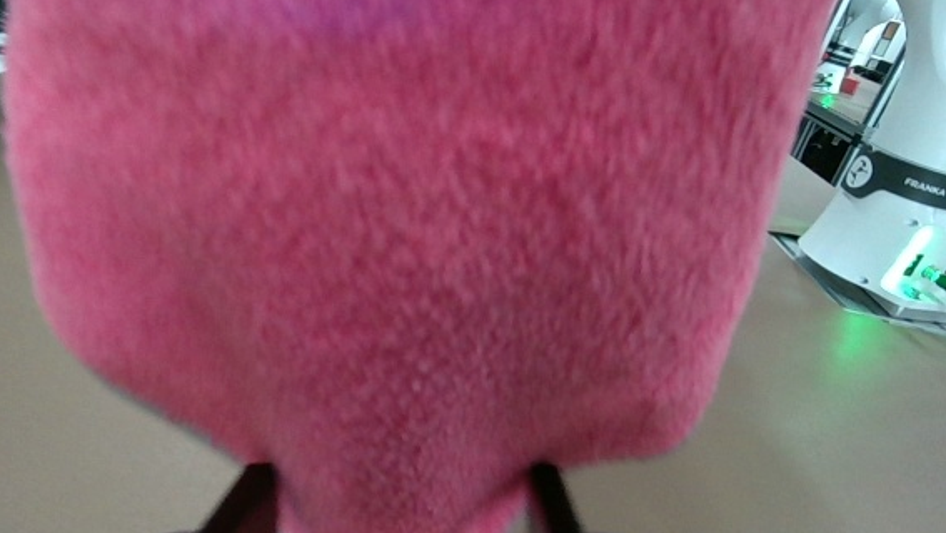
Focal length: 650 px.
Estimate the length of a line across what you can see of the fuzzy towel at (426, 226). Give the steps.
Physical size ≈ 13.0 cm
Edge pixels: (25, 226), (764, 226)
Size in the image = 764 - 25 = 739 px
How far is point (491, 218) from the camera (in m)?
0.100
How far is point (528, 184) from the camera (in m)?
0.098
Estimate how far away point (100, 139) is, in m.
0.101
